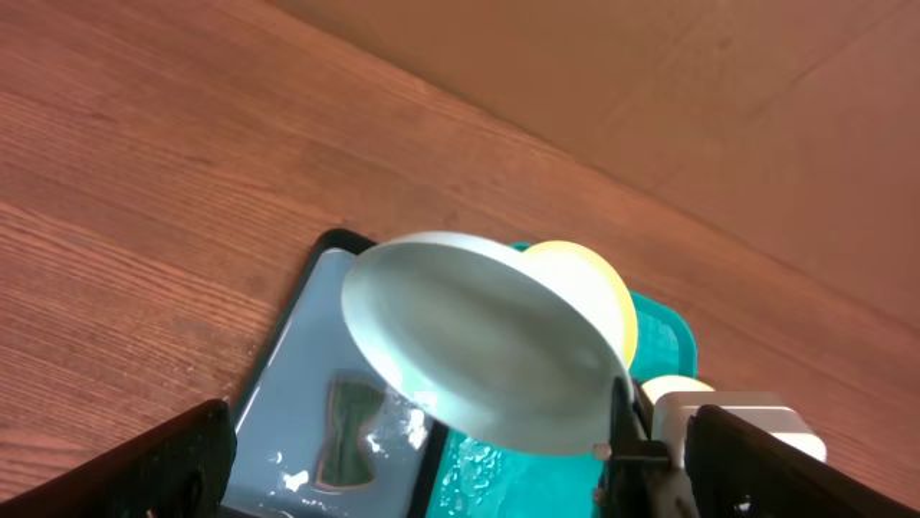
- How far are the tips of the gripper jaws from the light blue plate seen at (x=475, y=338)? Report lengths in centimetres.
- About 21.0 cm.
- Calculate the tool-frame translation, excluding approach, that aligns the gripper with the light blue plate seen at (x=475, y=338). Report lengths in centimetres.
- Right: 0.9 cm, down: 10.8 cm.
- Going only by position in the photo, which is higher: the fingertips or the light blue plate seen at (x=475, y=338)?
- The light blue plate seen at (x=475, y=338).
